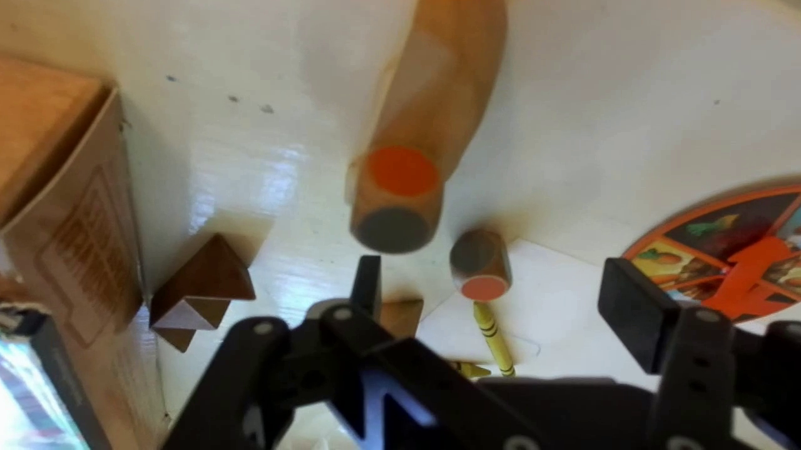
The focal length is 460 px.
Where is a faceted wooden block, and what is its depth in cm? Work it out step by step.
Location: (479, 258)
Edge pixels: (473, 230), (486, 301)
Size in pixels = √((486 - 473)² + (301 - 230)²) = 72 px
Physical size ≈ 2.6 cm
Depth = focal length · physical size / size in pixels = 460 · 2.6 / 72 = 16.6 cm
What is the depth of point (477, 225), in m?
0.166
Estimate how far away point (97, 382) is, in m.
0.155
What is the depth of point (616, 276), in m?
0.150
